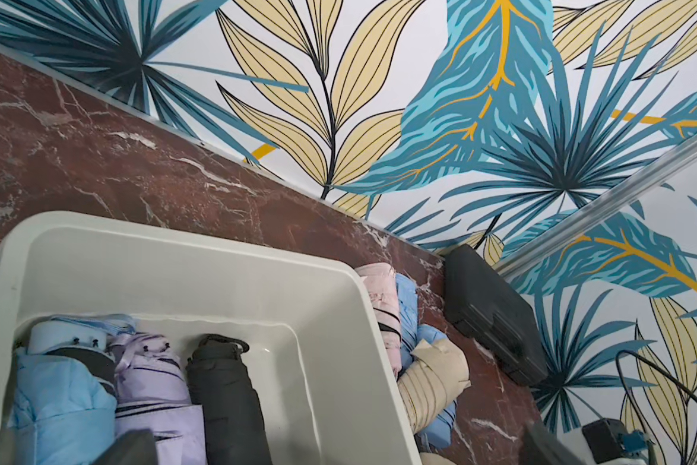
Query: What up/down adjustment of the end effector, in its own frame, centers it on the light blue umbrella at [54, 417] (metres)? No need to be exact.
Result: down: 0.14 m
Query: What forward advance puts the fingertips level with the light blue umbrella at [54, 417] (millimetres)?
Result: about 116 mm
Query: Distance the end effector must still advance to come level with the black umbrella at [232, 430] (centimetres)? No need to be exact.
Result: about 17 cm
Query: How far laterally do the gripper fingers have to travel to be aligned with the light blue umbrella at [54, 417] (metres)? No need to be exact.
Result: left: 0.18 m
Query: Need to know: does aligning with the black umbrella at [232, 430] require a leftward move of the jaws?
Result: yes
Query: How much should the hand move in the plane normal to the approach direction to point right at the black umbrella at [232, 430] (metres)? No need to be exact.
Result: left: 0.09 m and down: 0.22 m
